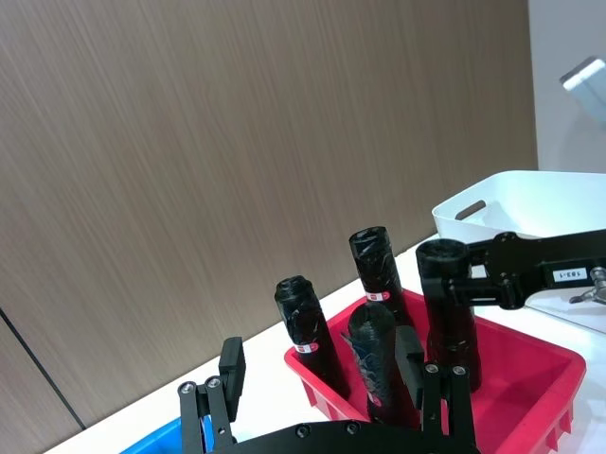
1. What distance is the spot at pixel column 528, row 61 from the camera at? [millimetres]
772 mm
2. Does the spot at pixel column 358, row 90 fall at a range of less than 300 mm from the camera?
no
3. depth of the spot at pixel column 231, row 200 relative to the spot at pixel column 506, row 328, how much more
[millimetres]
180 mm
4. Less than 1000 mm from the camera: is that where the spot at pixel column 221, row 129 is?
yes
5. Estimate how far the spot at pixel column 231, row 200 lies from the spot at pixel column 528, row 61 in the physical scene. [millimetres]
689 mm
